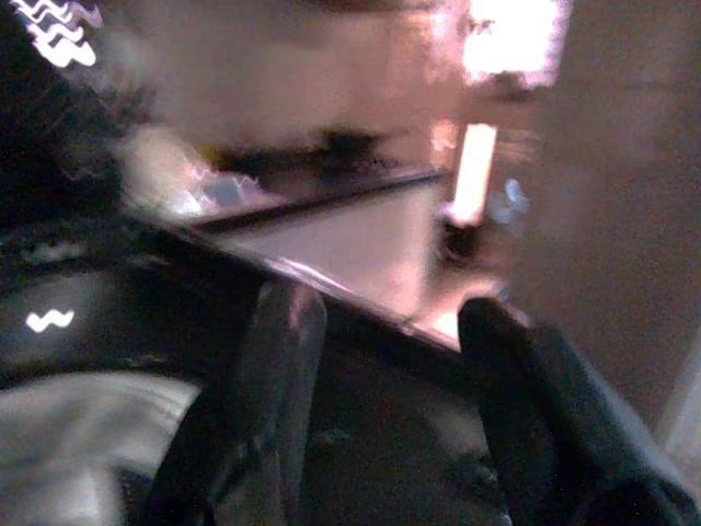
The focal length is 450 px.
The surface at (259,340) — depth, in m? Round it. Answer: ~0.07 m.
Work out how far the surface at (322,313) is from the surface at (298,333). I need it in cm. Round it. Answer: ~2 cm.
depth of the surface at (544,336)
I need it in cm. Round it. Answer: ~8 cm.
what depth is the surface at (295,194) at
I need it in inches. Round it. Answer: ~34 in.
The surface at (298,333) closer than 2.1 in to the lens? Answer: No.
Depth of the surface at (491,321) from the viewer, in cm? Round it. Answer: ~9 cm.
